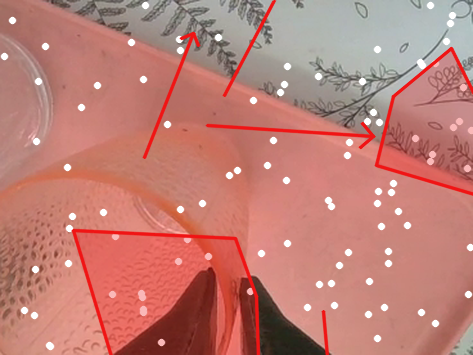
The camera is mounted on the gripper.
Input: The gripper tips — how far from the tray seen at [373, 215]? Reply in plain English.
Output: The tray seen at [373, 215] lies roughly 0.095 meters from the fingertips.
